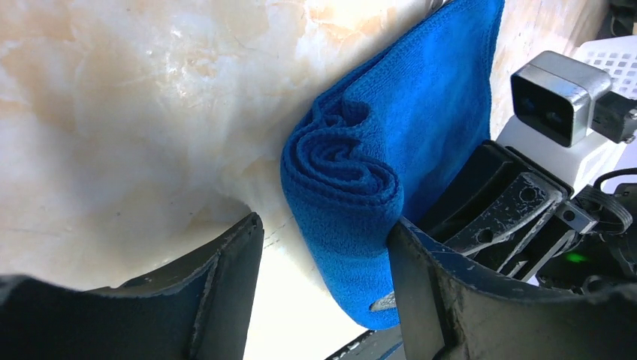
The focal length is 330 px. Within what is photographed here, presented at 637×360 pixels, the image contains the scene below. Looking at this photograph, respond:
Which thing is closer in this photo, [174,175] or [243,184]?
[174,175]

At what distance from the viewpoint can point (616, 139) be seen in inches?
6.56

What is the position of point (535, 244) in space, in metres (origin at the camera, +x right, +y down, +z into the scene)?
(0.132, 0.040, 0.200)

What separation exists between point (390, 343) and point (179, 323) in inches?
14.75

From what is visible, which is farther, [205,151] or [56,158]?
[205,151]

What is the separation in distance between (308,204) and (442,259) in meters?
0.060

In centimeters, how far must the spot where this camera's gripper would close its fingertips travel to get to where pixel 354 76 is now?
7.2

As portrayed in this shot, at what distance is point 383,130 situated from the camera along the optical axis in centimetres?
16.8

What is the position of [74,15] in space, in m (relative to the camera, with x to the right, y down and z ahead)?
(-0.063, -0.041, 0.081)

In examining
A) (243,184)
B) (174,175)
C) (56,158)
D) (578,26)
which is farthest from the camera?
(578,26)

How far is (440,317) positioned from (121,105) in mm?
107

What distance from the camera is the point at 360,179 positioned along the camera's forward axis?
0.134 metres

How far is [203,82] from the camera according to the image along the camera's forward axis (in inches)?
4.33

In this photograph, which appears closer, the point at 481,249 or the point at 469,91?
the point at 481,249

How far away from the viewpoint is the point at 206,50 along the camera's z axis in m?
0.107

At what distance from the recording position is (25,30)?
0.248 feet

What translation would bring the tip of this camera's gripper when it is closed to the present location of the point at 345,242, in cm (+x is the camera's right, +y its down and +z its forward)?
(1.0, 0.8, -0.7)

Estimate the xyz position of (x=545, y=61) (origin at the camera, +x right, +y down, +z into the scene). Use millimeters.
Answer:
(121, -64, 175)

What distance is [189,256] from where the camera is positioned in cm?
9.4

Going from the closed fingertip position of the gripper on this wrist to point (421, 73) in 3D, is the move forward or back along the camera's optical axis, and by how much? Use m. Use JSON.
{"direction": "forward", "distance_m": 0.032}

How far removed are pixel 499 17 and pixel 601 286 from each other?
0.211 metres

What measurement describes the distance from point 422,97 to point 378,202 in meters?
0.092

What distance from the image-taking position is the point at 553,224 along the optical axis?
0.192 m

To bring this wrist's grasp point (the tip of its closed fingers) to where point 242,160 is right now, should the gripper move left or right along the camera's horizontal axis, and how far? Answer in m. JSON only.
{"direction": "left", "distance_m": 0.034}

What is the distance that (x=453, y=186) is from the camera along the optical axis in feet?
0.691

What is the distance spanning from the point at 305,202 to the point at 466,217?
11.8cm

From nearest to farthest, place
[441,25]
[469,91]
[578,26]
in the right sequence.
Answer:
1. [441,25]
2. [469,91]
3. [578,26]
